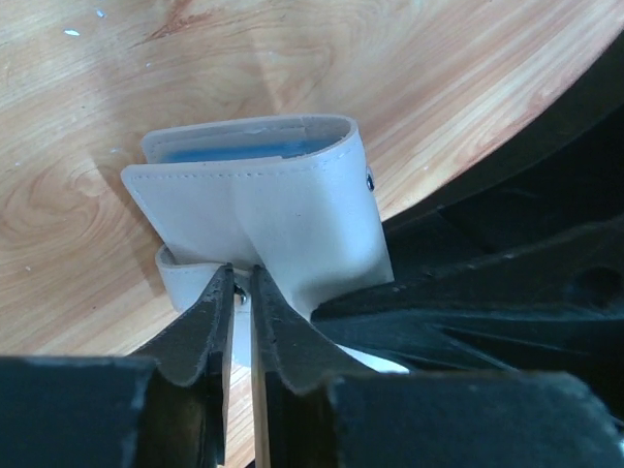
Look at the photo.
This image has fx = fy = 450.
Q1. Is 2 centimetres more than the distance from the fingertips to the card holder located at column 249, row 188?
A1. No

